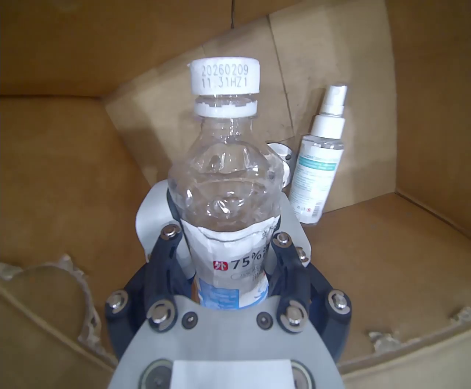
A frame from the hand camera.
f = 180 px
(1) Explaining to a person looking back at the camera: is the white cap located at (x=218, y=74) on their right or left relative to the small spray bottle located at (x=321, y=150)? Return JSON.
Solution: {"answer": "right"}
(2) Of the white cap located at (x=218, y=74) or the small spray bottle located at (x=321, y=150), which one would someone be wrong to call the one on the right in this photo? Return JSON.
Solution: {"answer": "the white cap"}
